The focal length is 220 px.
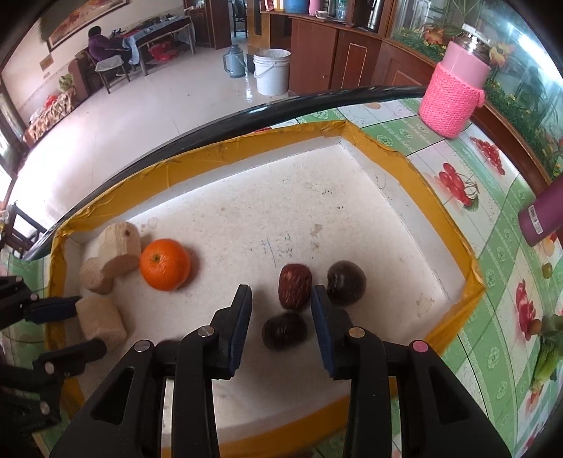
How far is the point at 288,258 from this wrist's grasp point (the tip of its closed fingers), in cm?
2.8

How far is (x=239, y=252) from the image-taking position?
14.9 centimetres

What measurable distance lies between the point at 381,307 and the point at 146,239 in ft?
0.602

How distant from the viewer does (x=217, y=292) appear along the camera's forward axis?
13.6 centimetres

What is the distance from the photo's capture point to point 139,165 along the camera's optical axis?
0.182m

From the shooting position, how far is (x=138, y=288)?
0.440 ft

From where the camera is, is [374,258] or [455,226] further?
[374,258]

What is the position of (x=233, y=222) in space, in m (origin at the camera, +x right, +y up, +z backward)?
(-0.035, 0.010, -0.159)

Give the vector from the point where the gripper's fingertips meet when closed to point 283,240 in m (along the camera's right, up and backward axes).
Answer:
(0.002, 0.033, -0.024)

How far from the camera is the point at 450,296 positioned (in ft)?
0.396

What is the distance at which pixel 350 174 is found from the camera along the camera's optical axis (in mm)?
179

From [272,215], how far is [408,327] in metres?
0.131

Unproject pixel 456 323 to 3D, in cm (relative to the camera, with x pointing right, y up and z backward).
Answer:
(10.4, -5.2, -8.8)

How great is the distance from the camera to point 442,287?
129 mm

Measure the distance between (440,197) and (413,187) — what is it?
8.1 cm

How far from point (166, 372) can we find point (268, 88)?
1867 millimetres

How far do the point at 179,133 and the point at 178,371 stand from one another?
1642mm

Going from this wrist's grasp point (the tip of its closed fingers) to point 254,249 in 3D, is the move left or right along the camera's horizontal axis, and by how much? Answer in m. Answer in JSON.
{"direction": "left", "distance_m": 0.019}

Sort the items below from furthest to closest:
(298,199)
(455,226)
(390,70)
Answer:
1. (390,70)
2. (298,199)
3. (455,226)

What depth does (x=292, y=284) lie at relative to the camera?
0.124m

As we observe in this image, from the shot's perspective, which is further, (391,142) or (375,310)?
(391,142)

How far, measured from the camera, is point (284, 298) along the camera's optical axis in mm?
123

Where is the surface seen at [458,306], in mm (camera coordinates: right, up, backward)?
(117, -47, -100)

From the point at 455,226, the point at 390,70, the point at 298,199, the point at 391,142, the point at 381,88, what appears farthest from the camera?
the point at 390,70

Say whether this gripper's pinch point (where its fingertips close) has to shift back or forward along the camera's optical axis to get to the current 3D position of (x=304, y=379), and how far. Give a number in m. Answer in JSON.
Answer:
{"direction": "back", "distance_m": 0.018}

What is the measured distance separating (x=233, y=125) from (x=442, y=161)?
0.829ft
